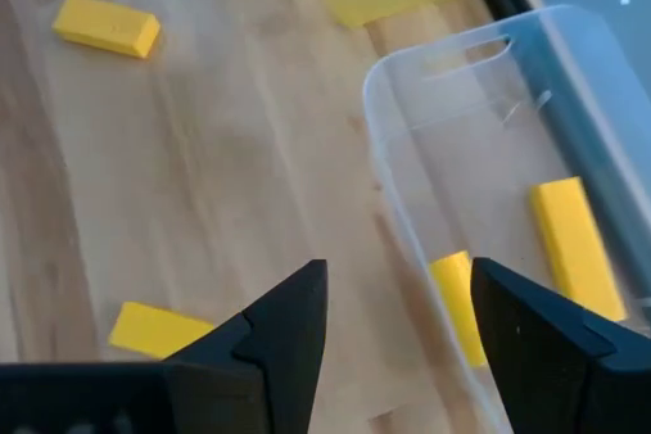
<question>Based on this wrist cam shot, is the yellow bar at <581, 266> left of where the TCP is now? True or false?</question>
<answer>False.</answer>
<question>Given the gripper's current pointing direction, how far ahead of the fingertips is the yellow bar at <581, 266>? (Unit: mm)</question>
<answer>That'd be 126 mm.</answer>
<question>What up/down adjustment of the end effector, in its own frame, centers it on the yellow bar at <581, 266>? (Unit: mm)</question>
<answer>It's 67 mm down.</answer>
